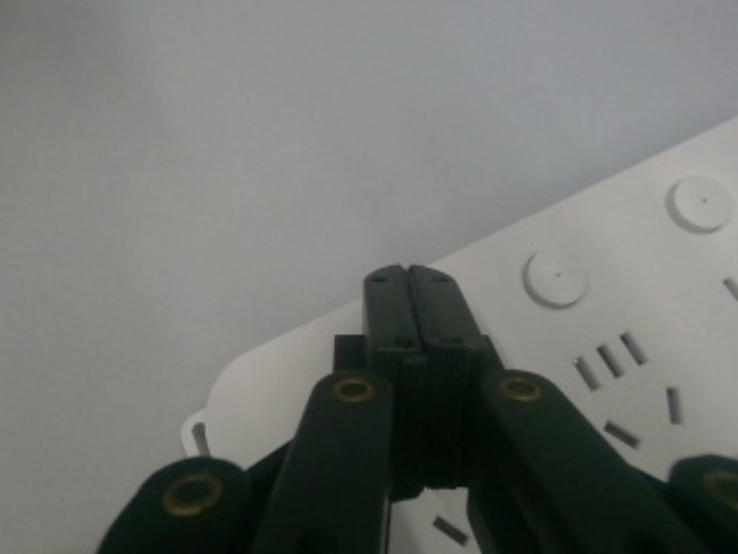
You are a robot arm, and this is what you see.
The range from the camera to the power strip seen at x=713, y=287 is 118 millimeters.
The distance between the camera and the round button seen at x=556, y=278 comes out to 117 millimeters.
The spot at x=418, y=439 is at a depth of 75 millimeters.
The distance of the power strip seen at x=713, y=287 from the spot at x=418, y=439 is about 86 millimeters.
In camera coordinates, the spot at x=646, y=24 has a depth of 184 millimeters.
